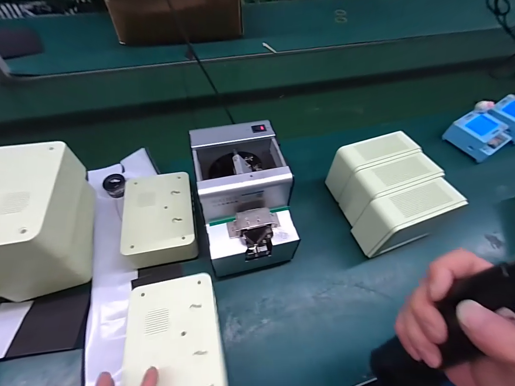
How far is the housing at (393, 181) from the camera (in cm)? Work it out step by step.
Endpoints: (339, 207), (428, 157)
Real span ≈ 17.4 cm
Span in pixels = √((428 - 339)² + (207 - 157)²) = 102 px
Focal length ≈ 250 px
Distance = focal length · real span / span in pixels = 250 · 17.4 / 102 = 42.6 cm
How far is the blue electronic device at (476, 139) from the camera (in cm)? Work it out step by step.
Endpoints: (456, 120), (500, 148)
Real span ≈ 11.9 cm
Span in pixels = √((500 - 456)² + (148 - 120)²) = 52 px
Distance = focal length · real span / span in pixels = 250 · 11.9 / 52 = 57.2 cm
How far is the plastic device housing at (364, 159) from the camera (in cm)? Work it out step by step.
Endpoints: (326, 185), (406, 134)
Real span ≈ 17.4 cm
Span in pixels = √((406 - 326)² + (185 - 134)²) = 95 px
Distance = focal length · real span / span in pixels = 250 · 17.4 / 95 = 45.8 cm
